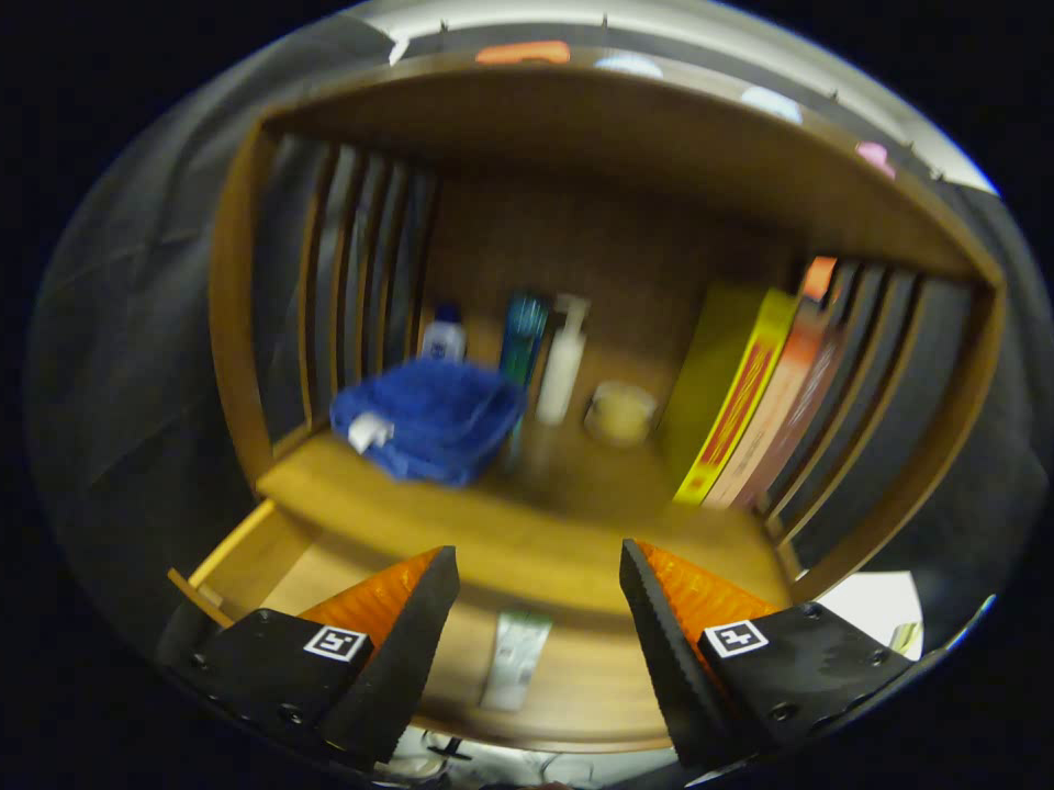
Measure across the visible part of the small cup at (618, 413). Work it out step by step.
Physical span ~ 9.4 cm
Endpoints: (590, 404), (651, 425)
Span in the image = sqrt((651 - 590)**2 + (425 - 404)**2) = 65 px
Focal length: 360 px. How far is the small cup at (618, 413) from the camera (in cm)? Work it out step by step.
Depth = focal length * physical span / span in the image = 360 * 9.4 / 65 = 52.1 cm
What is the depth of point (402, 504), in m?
0.319
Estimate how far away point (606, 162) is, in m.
0.305
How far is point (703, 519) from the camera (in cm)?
36.8
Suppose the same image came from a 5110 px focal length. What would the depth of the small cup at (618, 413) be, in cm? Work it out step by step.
Depth = focal length * physical span / span in the image = 5110 * 9.4 / 65 = 739.0 cm
